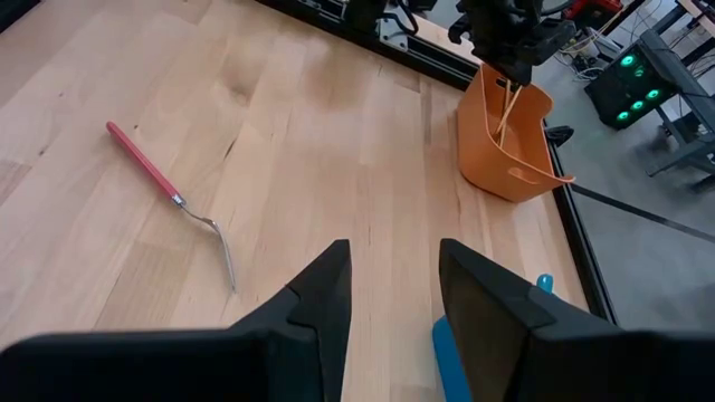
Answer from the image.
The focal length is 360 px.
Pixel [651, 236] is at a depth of 2.394 m.
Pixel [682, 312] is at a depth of 2.067 m.
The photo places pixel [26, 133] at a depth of 0.306 m.
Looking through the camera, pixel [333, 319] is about 0.075 m away.
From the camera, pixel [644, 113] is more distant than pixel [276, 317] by 2.877 m.
